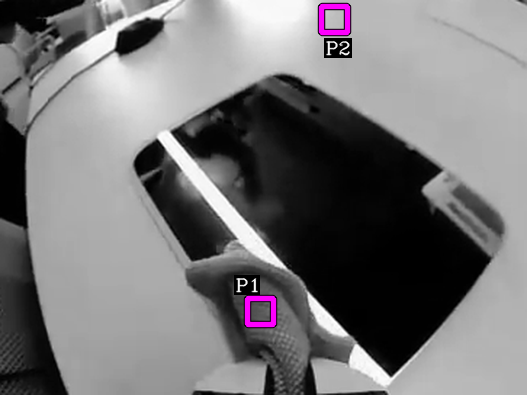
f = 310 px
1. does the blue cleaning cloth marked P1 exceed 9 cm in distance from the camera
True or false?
True.
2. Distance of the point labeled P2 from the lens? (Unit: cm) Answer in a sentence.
Looking through the camera, the point labeled P2 is about 36.3 cm away.
